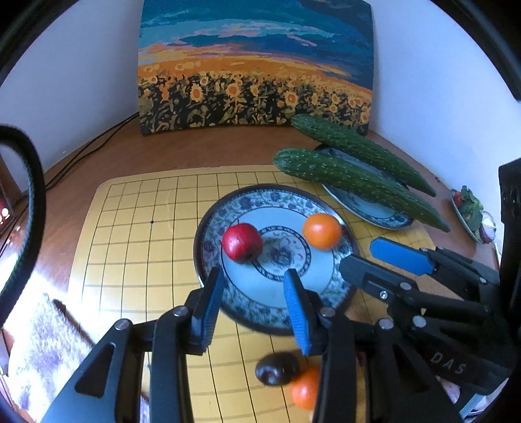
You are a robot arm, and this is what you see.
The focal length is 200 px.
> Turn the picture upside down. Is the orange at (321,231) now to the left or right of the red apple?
left
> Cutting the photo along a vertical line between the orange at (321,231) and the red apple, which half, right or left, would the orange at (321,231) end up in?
right
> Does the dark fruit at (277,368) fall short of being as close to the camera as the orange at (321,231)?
no
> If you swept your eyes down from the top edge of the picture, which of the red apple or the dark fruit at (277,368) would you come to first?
the red apple
